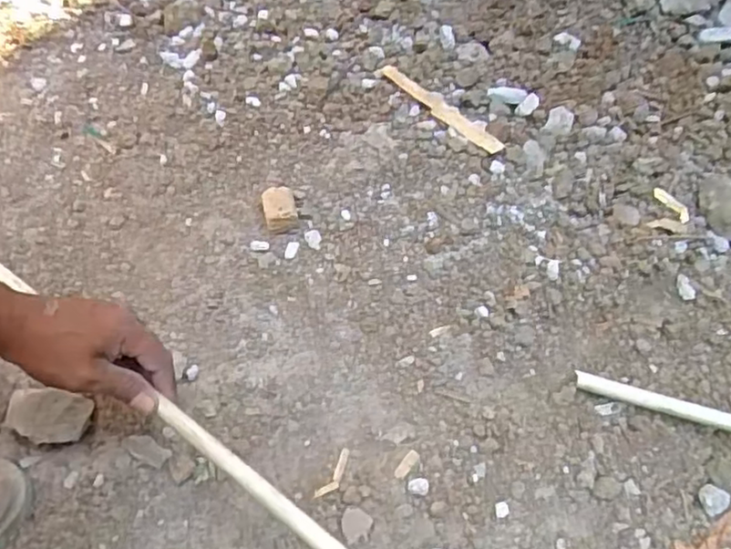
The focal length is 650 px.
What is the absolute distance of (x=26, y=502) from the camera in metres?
0.561

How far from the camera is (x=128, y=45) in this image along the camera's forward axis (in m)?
0.968

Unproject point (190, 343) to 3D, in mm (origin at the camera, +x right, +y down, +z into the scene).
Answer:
(-178, 70, 662)

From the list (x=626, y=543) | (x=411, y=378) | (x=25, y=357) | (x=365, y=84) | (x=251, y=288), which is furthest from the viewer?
(x=365, y=84)

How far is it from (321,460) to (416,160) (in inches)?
14.85

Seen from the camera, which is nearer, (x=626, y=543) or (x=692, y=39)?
(x=626, y=543)

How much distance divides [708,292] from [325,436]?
0.424m

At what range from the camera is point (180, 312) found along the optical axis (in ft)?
2.250

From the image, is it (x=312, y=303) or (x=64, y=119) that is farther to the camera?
(x=64, y=119)

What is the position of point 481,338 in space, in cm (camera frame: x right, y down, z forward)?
(11.6, 6.4, 64.9)

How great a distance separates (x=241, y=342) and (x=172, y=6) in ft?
2.016

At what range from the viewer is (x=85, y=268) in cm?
73.0

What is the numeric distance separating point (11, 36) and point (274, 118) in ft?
1.632

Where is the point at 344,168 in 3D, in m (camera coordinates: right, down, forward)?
(-0.026, -0.128, 0.784)

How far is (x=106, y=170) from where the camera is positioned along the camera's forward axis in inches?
31.99

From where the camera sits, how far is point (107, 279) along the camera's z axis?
0.723 meters

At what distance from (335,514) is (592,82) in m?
0.632

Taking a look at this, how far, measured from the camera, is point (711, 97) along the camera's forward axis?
0.819 metres

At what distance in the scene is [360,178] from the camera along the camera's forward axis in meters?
0.777

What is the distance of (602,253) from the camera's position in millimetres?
708

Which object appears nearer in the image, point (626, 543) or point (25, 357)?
point (25, 357)

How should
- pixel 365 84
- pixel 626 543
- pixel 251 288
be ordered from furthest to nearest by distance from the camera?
1. pixel 365 84
2. pixel 251 288
3. pixel 626 543

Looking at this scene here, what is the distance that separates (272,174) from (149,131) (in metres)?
0.188
